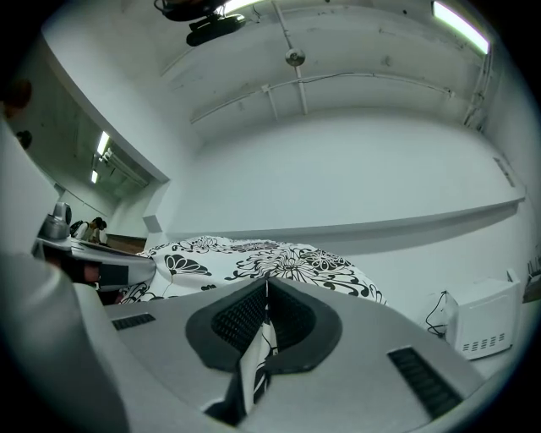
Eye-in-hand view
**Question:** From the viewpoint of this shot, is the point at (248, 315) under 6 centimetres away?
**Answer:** No.

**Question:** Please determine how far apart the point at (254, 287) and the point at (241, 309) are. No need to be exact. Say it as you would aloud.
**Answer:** Two centimetres.

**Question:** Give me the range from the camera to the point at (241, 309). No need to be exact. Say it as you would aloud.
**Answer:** Seven centimetres.

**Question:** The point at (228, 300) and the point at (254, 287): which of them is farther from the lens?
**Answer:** The point at (254, 287).

